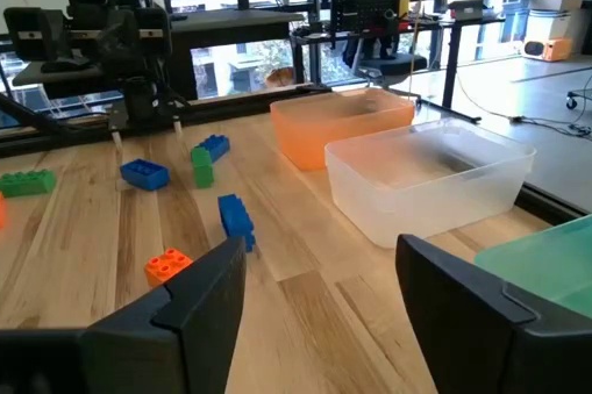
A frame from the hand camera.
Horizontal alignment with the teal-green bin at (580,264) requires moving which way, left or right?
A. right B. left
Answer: A
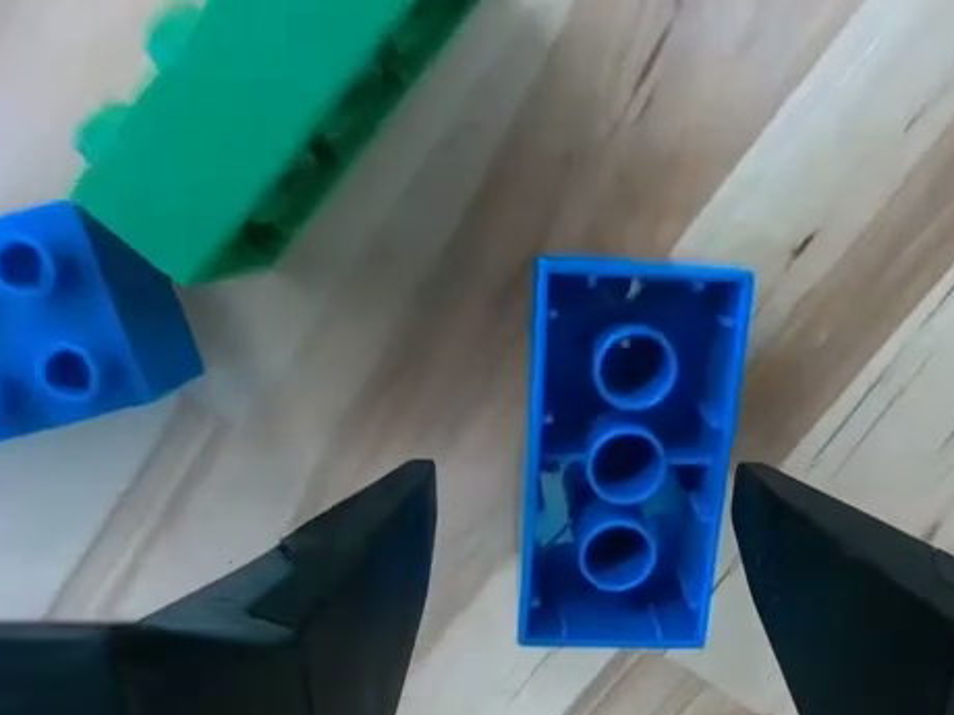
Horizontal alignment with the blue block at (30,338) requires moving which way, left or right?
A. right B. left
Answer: B
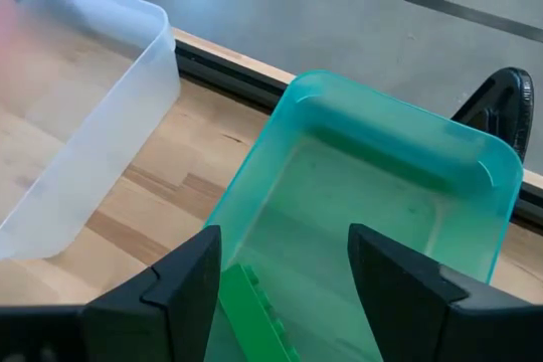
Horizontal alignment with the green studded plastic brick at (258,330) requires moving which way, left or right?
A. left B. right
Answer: A
